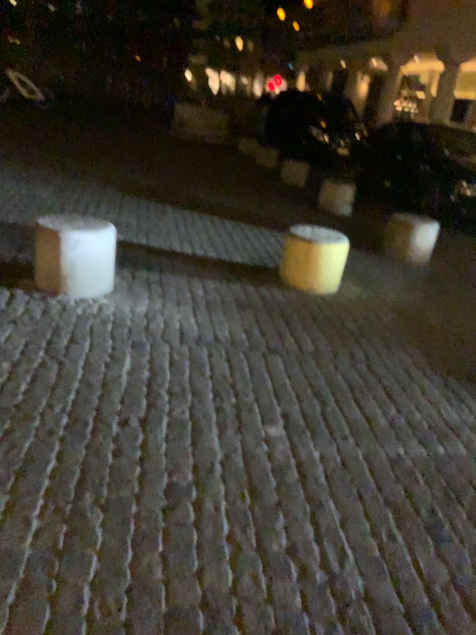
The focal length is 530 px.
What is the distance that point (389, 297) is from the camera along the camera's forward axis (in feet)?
14.7

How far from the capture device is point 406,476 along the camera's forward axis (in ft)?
7.19

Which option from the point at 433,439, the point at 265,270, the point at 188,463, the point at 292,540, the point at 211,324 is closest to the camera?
the point at 292,540

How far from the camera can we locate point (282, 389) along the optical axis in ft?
8.98

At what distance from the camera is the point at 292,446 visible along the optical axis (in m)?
2.27

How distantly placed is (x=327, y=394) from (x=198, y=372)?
2.23 feet

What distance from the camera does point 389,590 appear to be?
1639mm

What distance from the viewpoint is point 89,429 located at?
2.17 metres

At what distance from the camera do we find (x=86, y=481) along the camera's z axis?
1.88 metres

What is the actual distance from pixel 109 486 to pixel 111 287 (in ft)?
6.38

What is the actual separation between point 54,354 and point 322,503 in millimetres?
1524

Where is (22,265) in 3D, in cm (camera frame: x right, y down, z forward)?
(-152, -32, 377)

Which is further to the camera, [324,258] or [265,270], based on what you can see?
[265,270]

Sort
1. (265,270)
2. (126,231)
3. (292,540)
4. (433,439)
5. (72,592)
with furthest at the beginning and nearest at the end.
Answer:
(126,231) > (265,270) > (433,439) > (292,540) > (72,592)

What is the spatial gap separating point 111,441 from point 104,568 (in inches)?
24.2

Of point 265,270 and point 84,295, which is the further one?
point 265,270

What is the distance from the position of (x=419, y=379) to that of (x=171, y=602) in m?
2.09

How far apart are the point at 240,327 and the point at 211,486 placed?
1.58 m

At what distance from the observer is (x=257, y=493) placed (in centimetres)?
196

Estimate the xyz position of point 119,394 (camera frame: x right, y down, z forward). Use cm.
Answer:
(-54, 38, 245)

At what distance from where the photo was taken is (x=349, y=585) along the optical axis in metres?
1.63

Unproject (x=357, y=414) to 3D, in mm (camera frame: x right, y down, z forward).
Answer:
(587, 507, 2609)
